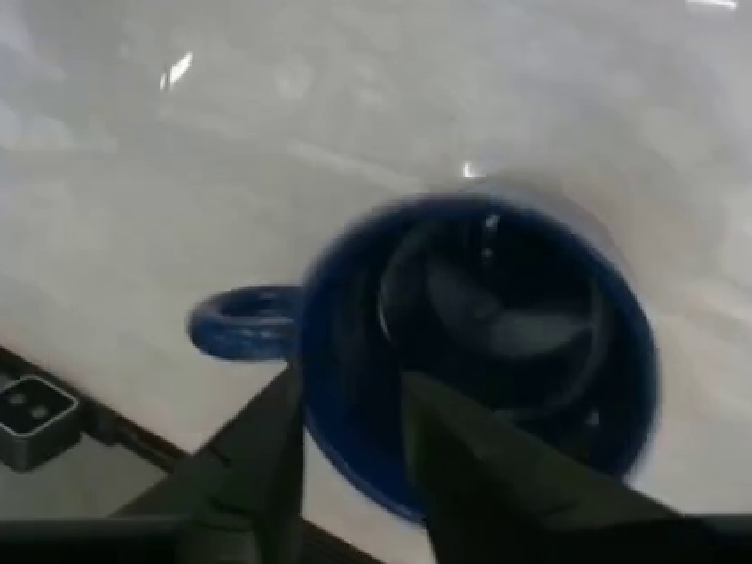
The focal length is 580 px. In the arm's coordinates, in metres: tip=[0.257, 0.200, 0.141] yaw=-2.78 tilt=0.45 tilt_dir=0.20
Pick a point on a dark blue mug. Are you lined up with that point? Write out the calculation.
Dark blue mug: at (467, 291)
Spot straight below the gripper: (485, 261)
Offset right in the image: about -0.006 m
Offset up in the image: about -0.013 m
Image right, in the arm's axes = (cos(yaw), sin(yaw)) = (cos(-2.78), sin(-2.78)) = (-0.935, -0.354)
Image up, in the arm's axes = (-sin(yaw), cos(yaw)) = (0.354, -0.935)
Move = offset right * image right + offset up * image up = -0.006 * (-0.935, -0.354) + (-0.013) * (0.354, -0.935) = (0.001, 0.014) m
Target = tip + move = (0.257, 0.200) + (0.001, 0.014) = (0.258, 0.214) m
Length of the move = sqrt(0.001^2 + 0.014^2) = 0.014 m
Lined up (within 0.02 m)? 0.014 < 0.02, so yes
